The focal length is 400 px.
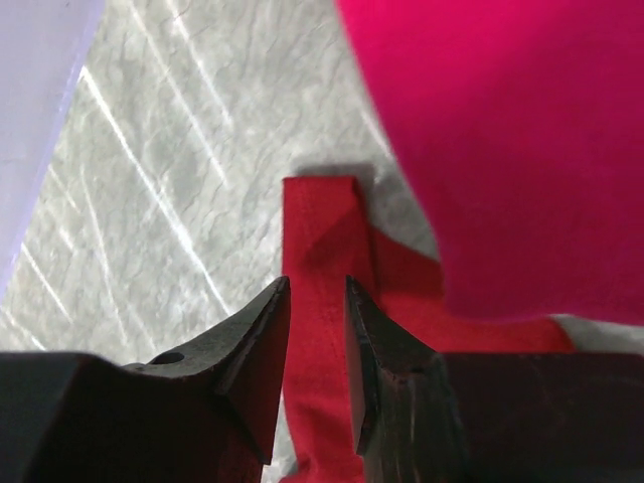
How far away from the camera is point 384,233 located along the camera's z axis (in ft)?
0.48

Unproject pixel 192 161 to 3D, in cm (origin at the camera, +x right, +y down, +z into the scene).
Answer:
(-6.0, -3.4, 17.3)

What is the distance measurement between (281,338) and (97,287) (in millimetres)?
177

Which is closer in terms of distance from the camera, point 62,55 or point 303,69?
point 303,69

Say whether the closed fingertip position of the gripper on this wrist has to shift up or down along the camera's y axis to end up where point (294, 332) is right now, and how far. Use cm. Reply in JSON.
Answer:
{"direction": "down", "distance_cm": 2.3}

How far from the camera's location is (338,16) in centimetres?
12.5

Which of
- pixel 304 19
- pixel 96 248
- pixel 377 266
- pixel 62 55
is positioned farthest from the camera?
pixel 96 248

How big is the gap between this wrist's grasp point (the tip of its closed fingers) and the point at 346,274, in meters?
0.01

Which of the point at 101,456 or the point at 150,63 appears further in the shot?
the point at 150,63

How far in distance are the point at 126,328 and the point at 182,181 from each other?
0.403 feet

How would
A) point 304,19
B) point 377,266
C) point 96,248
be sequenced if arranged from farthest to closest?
point 96,248 → point 377,266 → point 304,19

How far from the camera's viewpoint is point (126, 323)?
0.24m

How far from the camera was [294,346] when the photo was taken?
0.18m

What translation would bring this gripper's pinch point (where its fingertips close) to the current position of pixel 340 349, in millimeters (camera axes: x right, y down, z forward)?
(10, 30, 23)

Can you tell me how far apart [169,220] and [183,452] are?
0.510 feet

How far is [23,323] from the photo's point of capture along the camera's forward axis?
1.011ft

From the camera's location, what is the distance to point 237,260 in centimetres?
18.4

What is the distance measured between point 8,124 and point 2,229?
9.6 centimetres

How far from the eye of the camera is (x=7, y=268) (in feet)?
0.93

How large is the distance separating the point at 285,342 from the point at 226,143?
84 mm

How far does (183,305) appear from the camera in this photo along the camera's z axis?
0.701 feet

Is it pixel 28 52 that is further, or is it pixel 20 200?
pixel 20 200

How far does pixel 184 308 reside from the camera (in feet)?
0.70

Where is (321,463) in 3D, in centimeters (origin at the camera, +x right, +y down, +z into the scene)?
(-0.4, 10.4, 18.1)

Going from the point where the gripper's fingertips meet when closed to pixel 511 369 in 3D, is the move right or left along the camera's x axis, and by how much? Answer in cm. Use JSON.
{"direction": "right", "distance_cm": 2.1}

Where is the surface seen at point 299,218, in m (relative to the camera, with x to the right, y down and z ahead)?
(-0.012, -0.008, 0.153)
